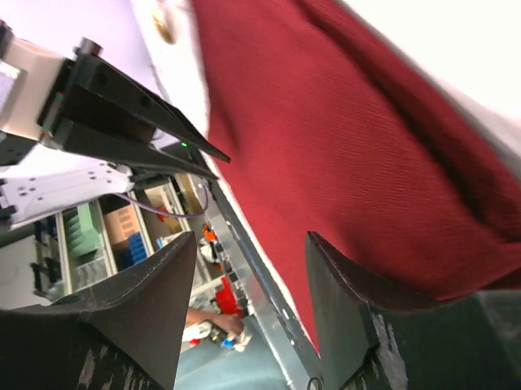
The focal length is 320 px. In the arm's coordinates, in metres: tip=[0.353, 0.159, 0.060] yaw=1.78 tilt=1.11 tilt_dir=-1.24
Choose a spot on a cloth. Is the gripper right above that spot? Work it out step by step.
Cloth: at (348, 150)
Spot straight below the gripper: (333, 200)
Offset right in the image: about -0.002 m
Offset up in the image: about 0.035 m
Image right, in the arm's axes = (cos(yaw), sin(yaw)) = (cos(1.78), sin(1.78)) = (-0.208, 0.978)
Image up, in the arm's axes = (-sin(yaw), cos(yaw)) = (-0.978, -0.208)
Move = offset right * image right + offset up * image up = -0.002 * (-0.208, 0.978) + 0.035 * (-0.978, -0.208) = (-0.034, -0.009) m
Target = tip + move = (0.353, 0.159) + (-0.034, -0.009) = (0.319, 0.150) m
Length of the move = sqrt((-0.034)^2 + (-0.009)^2) = 0.035 m
Lined up (within 0.02 m)? 0.035 >= 0.02, so no
